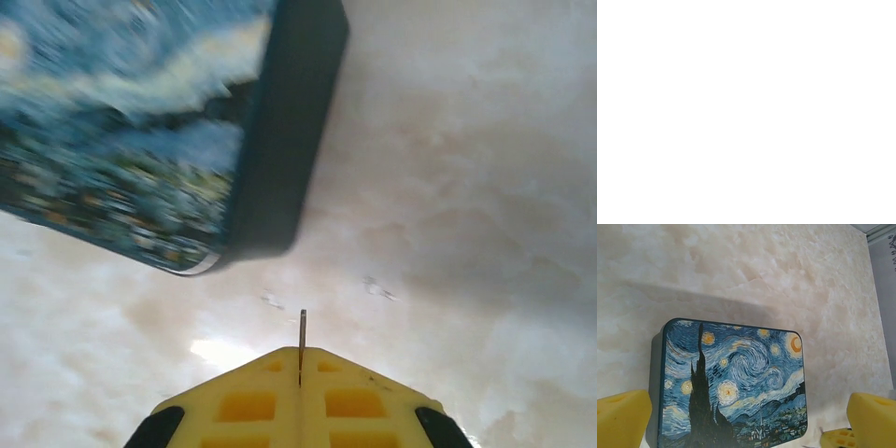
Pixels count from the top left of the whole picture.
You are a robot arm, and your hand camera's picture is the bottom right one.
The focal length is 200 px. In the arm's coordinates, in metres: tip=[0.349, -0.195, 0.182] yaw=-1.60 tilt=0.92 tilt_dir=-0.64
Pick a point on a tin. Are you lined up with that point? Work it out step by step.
Tin: pixel (741, 383)
Where the gripper would land, going straight down: (682, 391)
Gap right in the image ≈ 0.058 m
Gap up in the image ≈ 0.008 m
Image right, in the arm's axes = (cos(yaw), sin(yaw)) = (cos(-1.60), sin(-1.60)) = (-0.029, -1.000)
Image up, in the arm's axes = (-sin(yaw), cos(yaw)) = (1.000, -0.029)
Move = gap right · image right + gap up · image up = 0.058 · (-0.029, -1.000) + 0.008 · (1.000, -0.029) = (0.006, -0.058) m
Goal = tip + move = (0.349, -0.195) + (0.006, -0.058) = (0.355, -0.253) m
Distance to move = √(0.006² + (-0.058)²) = 0.058 m
Lined up (within 0.02 m)? 0.058 ≥ 0.02, so no
